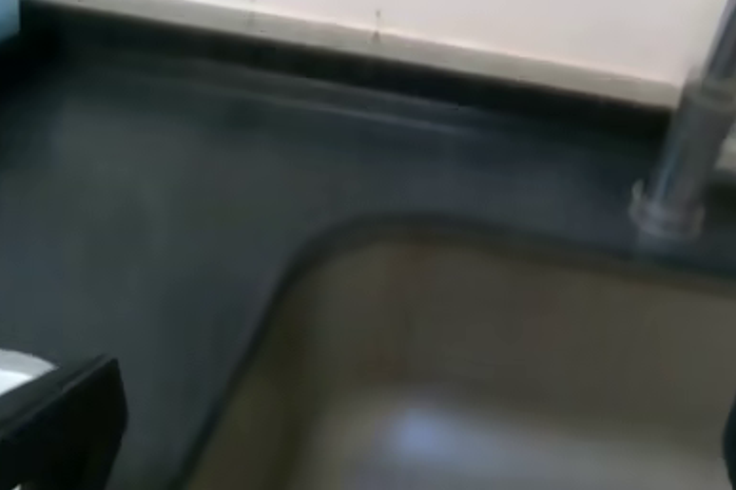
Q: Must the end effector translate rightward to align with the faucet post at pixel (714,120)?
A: Yes.
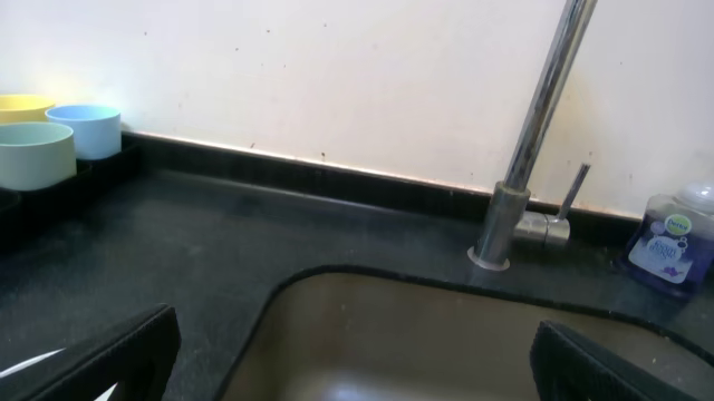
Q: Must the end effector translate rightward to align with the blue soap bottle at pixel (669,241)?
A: Yes.
